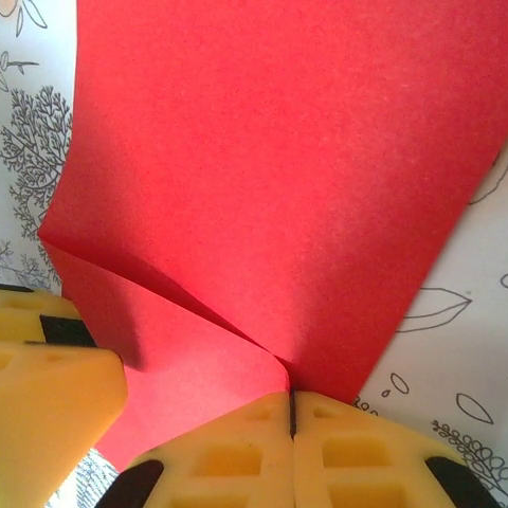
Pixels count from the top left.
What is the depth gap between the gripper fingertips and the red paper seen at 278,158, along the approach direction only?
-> 0.3 in
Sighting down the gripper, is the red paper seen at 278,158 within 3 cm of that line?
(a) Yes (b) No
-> b
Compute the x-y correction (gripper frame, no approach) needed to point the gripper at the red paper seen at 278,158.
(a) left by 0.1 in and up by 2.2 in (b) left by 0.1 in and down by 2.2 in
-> a
